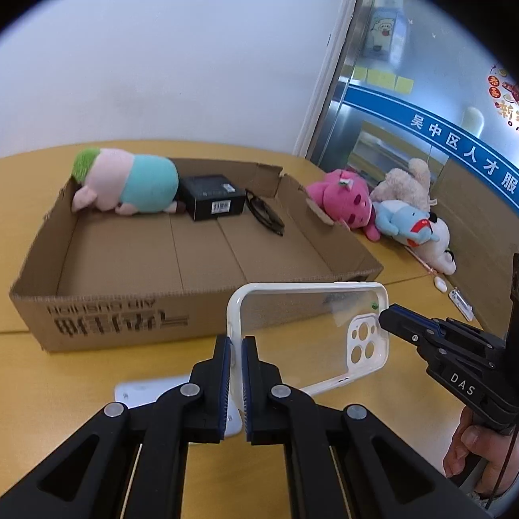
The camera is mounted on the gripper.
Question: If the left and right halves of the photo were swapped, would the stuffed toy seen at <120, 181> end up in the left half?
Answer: No.

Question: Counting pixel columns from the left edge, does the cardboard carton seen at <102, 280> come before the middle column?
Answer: Yes.

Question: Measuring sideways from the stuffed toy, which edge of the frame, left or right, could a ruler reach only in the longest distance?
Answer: Right.

